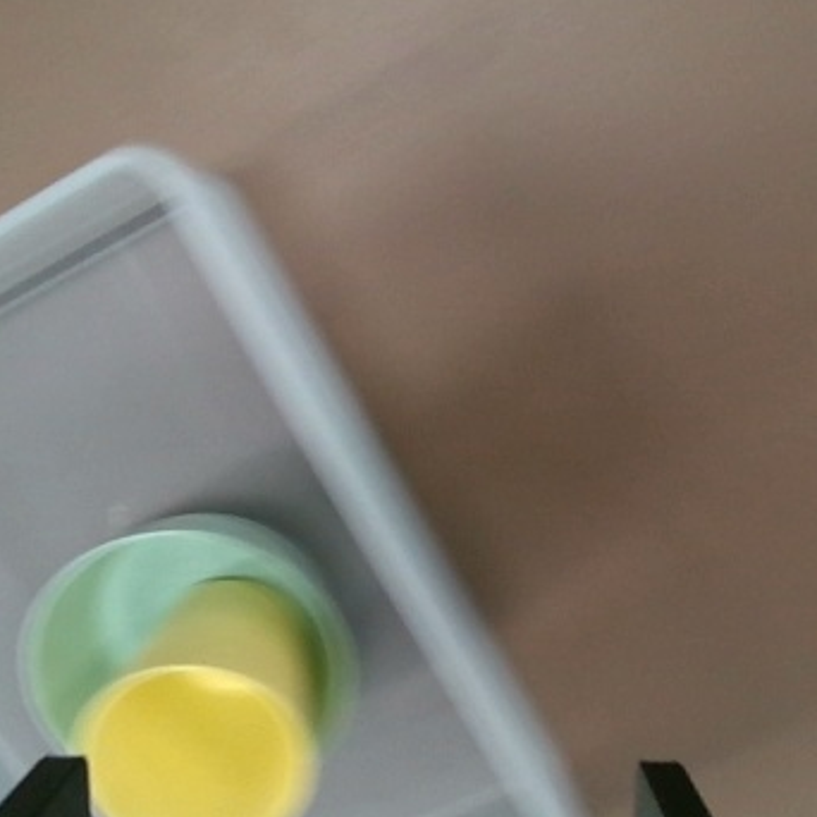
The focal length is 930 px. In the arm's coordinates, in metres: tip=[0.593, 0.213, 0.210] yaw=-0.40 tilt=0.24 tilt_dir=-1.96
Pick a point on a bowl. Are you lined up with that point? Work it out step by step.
Bowl: at (111, 617)
Going straight down, the gripper lands at: (396, 408)
Error right in the picture ≈ -0.120 m
Error up in the picture ≈ -0.083 m
Picture right, in the arm's axes = (cos(yaw), sin(yaw)) = (cos(-0.40), sin(-0.40)) = (0.921, -0.389)
Picture up, in the arm's axes = (-sin(yaw), cos(yaw)) = (0.389, 0.921)
Move = error right × picture right + error up × picture up = -0.120 × (0.921, -0.389) + (-0.083) × (0.389, 0.921) = (-0.143, -0.030) m
Goal = tip + move = (0.593, 0.213) + (-0.143, -0.030) = (0.450, 0.183) m
Length of the move = √((-0.143)² + (-0.030)²) = 0.146 m
Lined up (within 0.02 m)? 0.146 ≥ 0.02, so no
